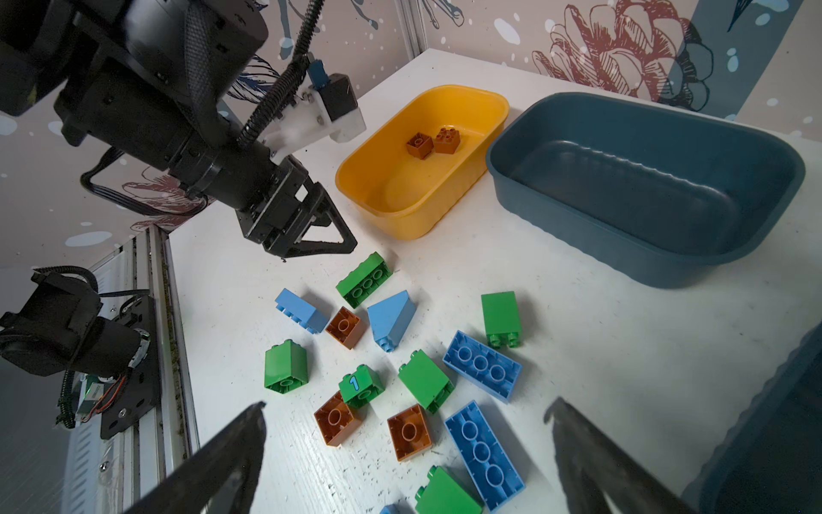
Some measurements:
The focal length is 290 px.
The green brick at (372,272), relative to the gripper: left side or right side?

left

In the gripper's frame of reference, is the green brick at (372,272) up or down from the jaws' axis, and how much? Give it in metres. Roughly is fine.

0.09 m down

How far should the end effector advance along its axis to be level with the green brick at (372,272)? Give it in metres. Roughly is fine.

around 0.24 m

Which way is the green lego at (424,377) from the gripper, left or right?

right

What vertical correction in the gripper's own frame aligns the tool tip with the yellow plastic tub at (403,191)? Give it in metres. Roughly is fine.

0.04 m down

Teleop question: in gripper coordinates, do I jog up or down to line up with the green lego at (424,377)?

down

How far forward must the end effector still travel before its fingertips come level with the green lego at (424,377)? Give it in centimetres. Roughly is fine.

around 12 cm

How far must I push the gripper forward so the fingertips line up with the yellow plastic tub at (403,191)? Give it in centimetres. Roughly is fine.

around 37 cm

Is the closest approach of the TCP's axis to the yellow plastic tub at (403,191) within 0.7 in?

no

